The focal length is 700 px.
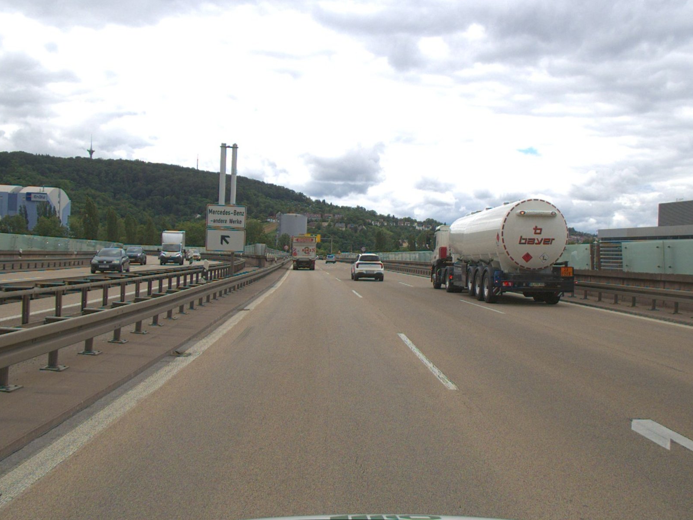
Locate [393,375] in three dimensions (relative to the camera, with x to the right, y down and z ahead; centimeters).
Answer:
(62, 145, 929)

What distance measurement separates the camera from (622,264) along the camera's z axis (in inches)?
1008

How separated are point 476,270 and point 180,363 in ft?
58.2

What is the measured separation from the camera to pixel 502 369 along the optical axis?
9.87 metres

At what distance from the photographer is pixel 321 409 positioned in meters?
7.13

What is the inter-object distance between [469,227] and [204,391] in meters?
21.1

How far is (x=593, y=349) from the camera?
12.2 m

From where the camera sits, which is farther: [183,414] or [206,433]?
[183,414]

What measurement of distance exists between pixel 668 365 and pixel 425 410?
5098mm

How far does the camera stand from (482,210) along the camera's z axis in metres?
29.3

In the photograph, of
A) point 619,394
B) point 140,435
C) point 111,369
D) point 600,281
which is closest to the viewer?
point 140,435

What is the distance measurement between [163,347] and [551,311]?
1273cm

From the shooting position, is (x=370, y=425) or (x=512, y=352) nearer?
(x=370, y=425)

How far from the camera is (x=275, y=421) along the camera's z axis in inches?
254

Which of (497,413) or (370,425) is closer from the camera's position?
(370,425)

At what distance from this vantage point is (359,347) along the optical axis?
12.0 metres

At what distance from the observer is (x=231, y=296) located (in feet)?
77.8

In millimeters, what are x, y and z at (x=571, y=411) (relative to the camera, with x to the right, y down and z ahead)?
(2296, 1468, 7134)

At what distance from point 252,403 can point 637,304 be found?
18.4 m

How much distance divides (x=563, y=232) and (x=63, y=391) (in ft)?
58.6

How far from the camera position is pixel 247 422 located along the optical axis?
6510 mm

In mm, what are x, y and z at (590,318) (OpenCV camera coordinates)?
(6369, 1455, 18234)

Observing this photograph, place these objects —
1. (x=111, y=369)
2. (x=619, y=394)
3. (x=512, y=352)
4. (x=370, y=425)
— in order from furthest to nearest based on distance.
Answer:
(x=512, y=352)
(x=111, y=369)
(x=619, y=394)
(x=370, y=425)
